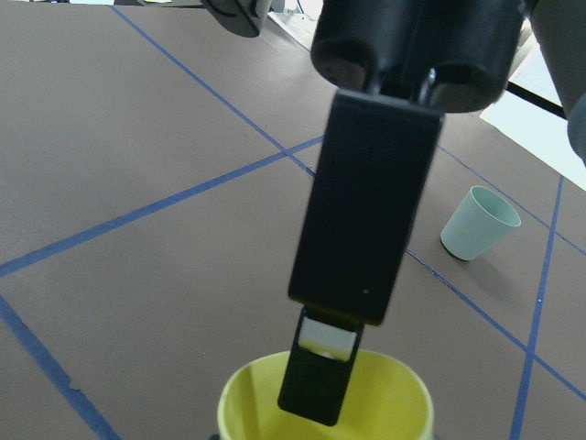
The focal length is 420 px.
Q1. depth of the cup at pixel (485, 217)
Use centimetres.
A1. 53.9 centimetres

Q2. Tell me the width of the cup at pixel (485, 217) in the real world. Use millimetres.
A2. 70 millimetres

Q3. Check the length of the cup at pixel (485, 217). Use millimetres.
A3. 105 millimetres

